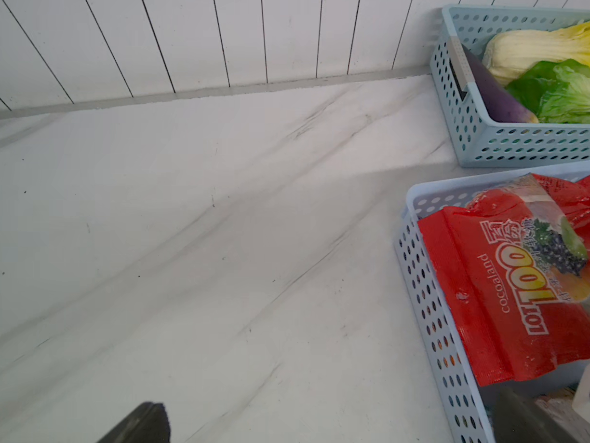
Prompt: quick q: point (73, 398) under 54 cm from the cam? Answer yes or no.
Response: yes

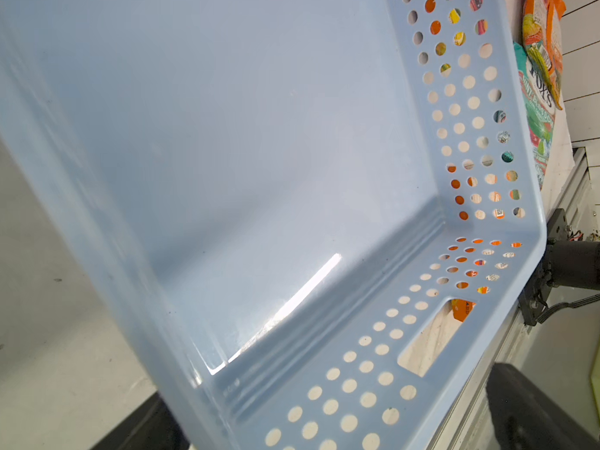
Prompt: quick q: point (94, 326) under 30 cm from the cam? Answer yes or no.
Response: yes

